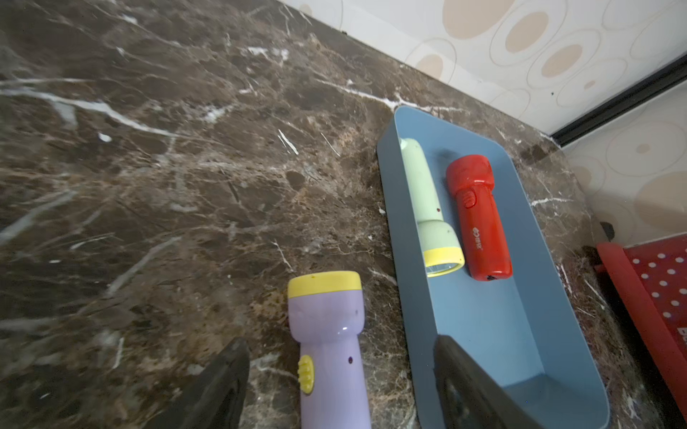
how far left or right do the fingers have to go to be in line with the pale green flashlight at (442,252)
7.5 cm right
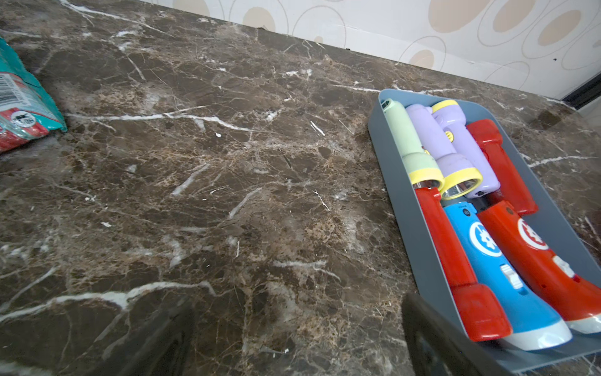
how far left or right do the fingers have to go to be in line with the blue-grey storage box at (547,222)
28.4 cm right
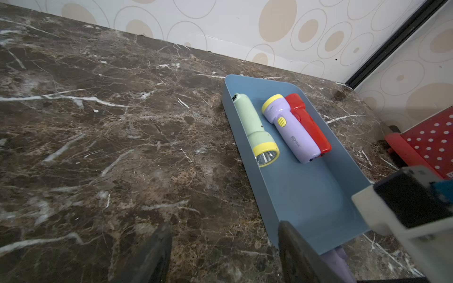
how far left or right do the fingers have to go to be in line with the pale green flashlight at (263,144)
5.1 cm right
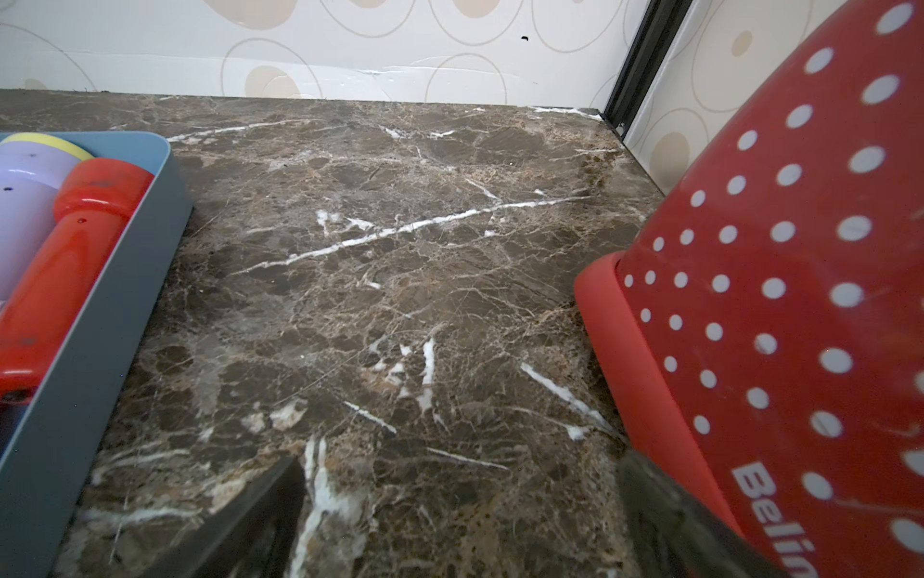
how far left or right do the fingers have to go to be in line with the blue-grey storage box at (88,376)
15.5 cm left
